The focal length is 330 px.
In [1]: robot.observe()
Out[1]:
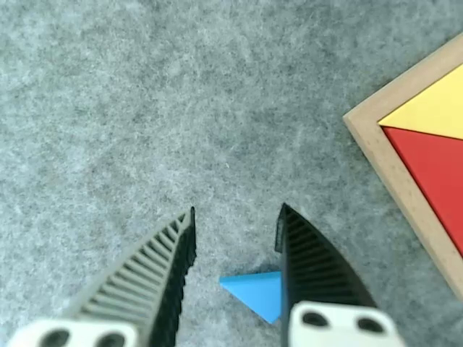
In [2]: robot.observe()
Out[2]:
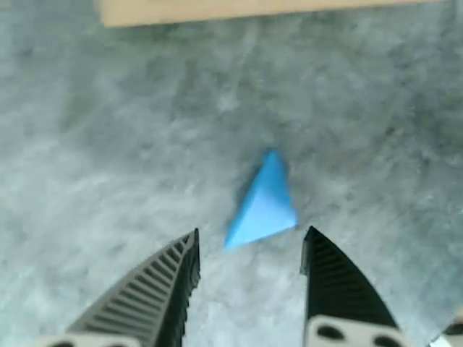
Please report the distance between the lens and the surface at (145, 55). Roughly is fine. Roughly 12cm.
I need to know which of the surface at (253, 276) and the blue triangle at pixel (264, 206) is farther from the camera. That would be the surface at (253, 276).
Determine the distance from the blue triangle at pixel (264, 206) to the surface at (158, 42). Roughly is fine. Around 8cm, point to point.
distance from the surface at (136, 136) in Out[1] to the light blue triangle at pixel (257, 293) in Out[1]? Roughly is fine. It's about 10cm.
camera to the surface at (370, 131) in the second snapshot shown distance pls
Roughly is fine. Its depth is about 14cm.
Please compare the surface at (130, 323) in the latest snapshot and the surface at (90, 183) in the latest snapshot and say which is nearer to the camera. It looks like the surface at (130, 323) in the latest snapshot is nearer.
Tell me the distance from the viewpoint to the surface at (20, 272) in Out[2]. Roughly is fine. It's about 15cm away.
